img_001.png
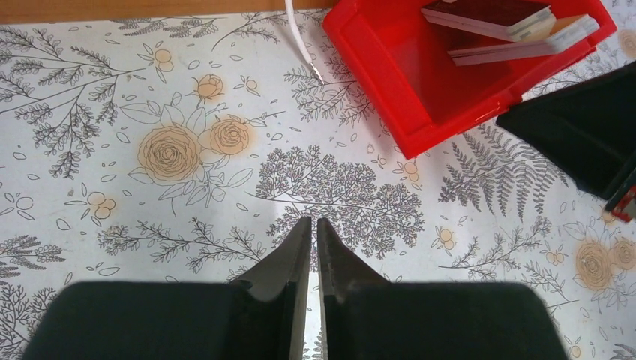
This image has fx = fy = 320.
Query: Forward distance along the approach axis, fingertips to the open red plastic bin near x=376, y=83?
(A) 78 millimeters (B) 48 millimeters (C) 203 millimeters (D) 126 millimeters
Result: D
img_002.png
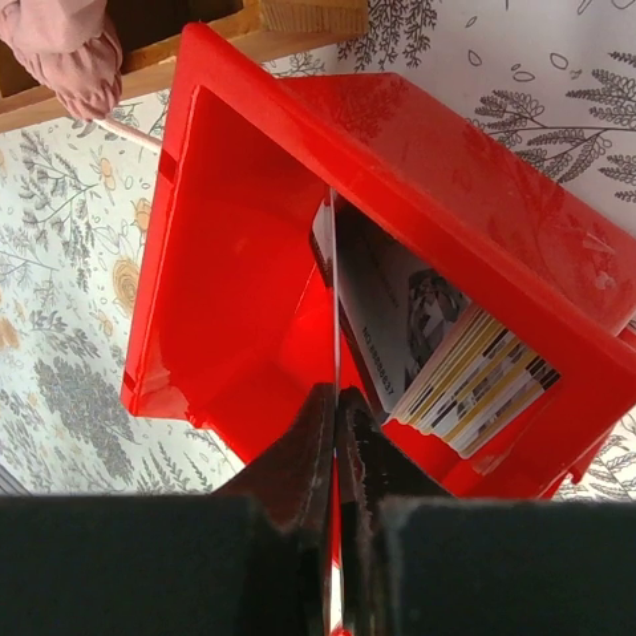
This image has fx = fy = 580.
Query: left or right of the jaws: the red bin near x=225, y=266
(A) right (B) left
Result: B
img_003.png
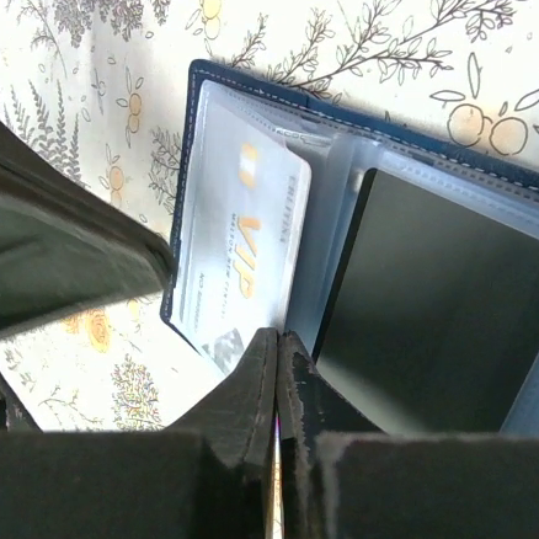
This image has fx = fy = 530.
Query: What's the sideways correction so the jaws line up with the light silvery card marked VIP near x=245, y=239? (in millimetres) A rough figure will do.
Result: 9 millimeters to the left
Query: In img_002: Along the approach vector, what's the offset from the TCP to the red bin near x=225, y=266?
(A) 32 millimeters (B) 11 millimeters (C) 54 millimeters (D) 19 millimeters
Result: C
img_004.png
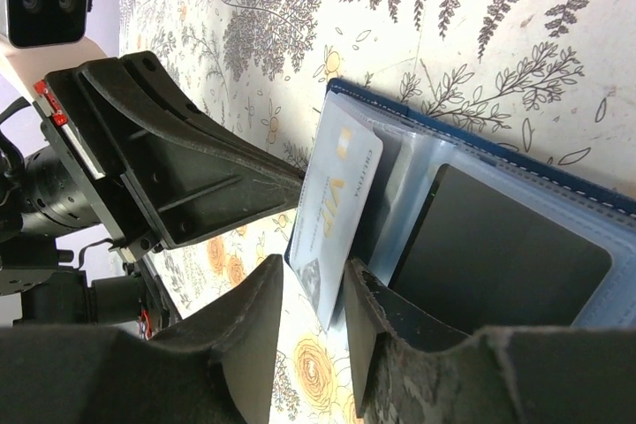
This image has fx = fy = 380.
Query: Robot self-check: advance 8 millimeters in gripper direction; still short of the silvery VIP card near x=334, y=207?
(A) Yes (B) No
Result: A
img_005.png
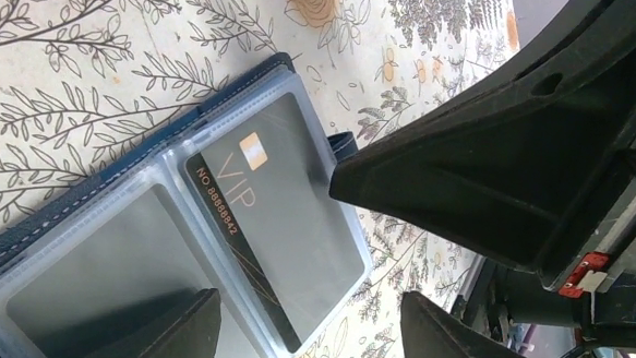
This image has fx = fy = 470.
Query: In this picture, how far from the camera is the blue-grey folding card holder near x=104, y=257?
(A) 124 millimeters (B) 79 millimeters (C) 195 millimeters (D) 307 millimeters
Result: A
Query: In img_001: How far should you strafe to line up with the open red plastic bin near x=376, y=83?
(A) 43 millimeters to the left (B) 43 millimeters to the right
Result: B
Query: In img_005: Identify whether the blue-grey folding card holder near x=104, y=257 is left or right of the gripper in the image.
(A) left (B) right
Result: A
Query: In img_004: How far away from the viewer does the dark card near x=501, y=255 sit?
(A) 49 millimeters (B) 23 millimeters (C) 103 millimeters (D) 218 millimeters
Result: C
